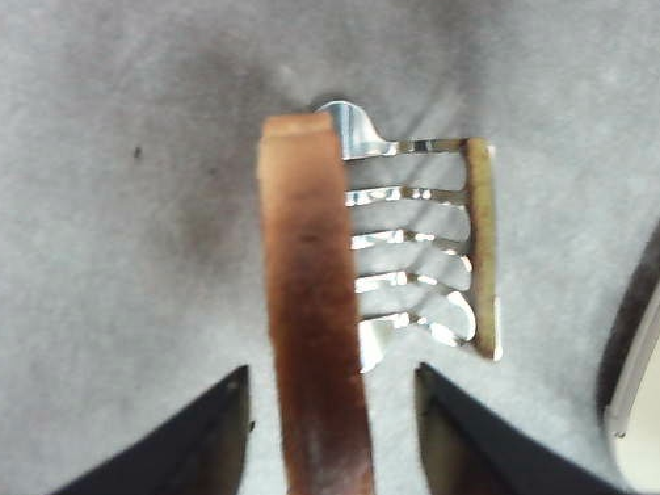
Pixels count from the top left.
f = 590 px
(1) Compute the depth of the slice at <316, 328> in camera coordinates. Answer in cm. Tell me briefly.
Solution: The camera depth at the slice at <316, 328> is 10.8 cm.
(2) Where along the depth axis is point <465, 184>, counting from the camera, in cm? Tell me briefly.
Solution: Point <465, 184> sits 26.6 cm from the camera.
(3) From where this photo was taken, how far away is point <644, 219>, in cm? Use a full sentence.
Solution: From where the picture was taken, point <644, 219> is about 29.6 cm away.
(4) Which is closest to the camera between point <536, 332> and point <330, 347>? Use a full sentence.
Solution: Looking at point <536, 332> and point <330, 347>, the camera sits closer to point <330, 347>.
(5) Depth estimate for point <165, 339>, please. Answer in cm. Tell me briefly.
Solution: Point <165, 339> is at a depth of 24.8 cm.
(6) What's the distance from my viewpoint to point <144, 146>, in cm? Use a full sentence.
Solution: From where the picture was taken, point <144, 146> is about 23.7 cm away.
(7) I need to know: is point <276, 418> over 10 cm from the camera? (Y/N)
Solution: Y.
